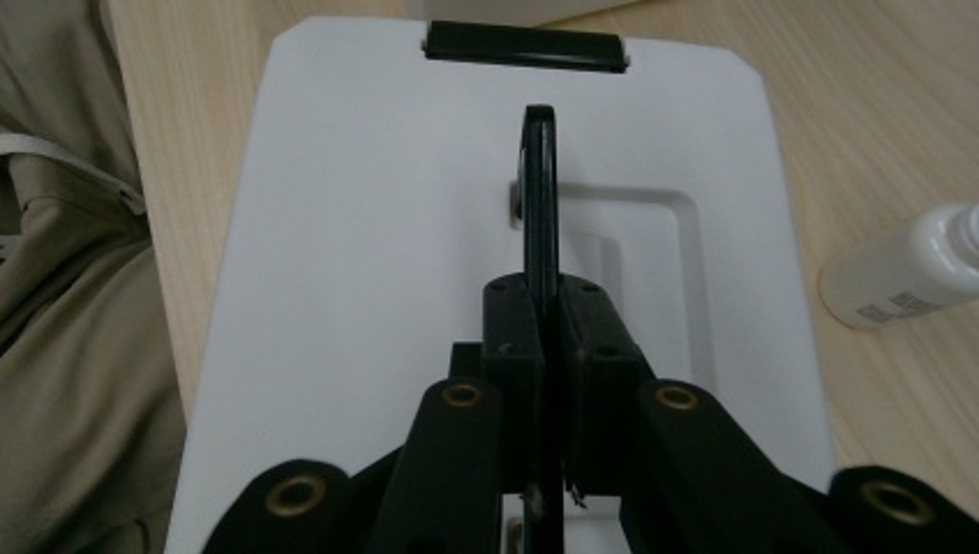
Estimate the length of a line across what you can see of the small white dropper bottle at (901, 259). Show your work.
Actual size: about 3.1 cm
Opposite edges: (893, 229), (918, 315)
Apparent size = sqrt((918 - 893)^2 + (315 - 229)^2) = 90 px
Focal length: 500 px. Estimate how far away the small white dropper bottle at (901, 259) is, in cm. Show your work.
Distance = focal length * actual size / apparent size = 500 * 3.1 / 90 = 17.2 cm
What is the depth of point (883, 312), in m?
0.175
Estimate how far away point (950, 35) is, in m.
0.239
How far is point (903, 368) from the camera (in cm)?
19.1
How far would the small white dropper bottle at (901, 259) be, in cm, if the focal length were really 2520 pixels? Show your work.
Distance = focal length * actual size / apparent size = 2520 * 3.1 / 90 = 86.8 cm
